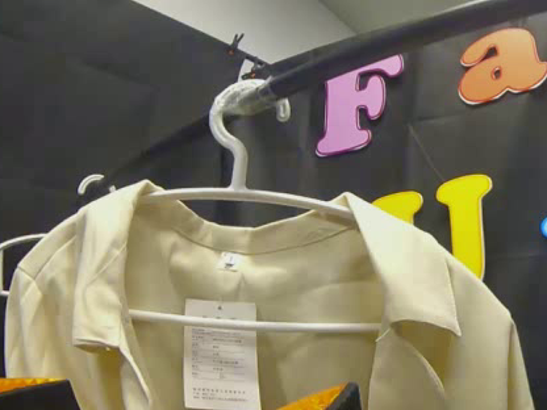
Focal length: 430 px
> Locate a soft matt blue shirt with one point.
Can't see any soft matt blue shirt.
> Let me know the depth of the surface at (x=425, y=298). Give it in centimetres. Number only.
21.1
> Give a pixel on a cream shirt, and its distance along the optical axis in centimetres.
(x=400, y=384), 20.7 centimeters
